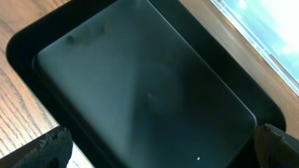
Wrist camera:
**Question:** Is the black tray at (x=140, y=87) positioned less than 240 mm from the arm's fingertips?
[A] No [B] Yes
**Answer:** B

